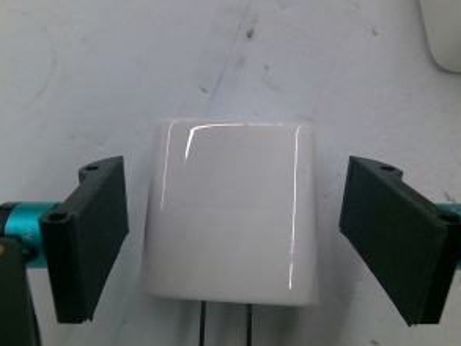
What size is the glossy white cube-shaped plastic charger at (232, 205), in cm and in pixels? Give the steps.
Actual span: about 4.8 cm
Edges: (229, 301), (236, 121)
Apparent span = sqrt((236 - 229)^2 + (301 - 121)^2) = 180 px
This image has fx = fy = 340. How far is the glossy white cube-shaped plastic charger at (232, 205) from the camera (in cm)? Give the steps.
Depth = focal length * actual span / apparent span = 340 * 4.8 / 180 = 9.1 cm
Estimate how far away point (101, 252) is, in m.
0.080
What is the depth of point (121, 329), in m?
0.110
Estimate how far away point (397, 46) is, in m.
0.131
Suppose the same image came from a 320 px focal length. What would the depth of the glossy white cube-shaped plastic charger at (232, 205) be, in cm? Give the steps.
Depth = focal length * actual span / apparent span = 320 * 4.8 / 180 = 8.5 cm
